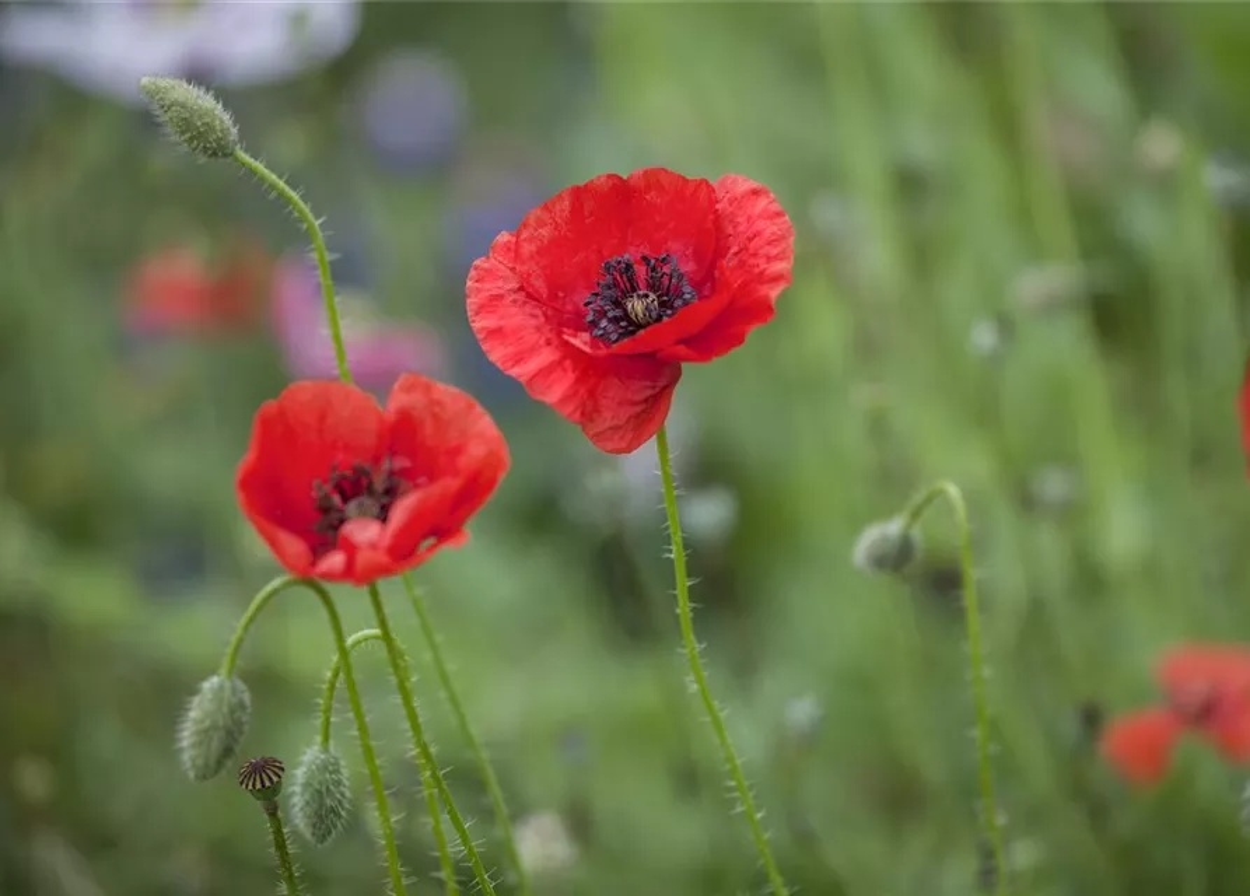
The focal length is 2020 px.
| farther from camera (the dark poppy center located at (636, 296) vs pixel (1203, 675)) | pixel (1203, 675) |
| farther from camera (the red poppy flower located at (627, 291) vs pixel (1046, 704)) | pixel (1046, 704) |
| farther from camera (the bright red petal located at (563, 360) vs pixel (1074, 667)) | pixel (1074, 667) |
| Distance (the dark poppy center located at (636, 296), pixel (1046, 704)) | 0.24 meters |
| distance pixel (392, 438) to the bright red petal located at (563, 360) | 0.03 meters |
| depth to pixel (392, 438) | 0.35 meters |
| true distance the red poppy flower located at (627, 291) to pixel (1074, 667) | 0.23 meters |
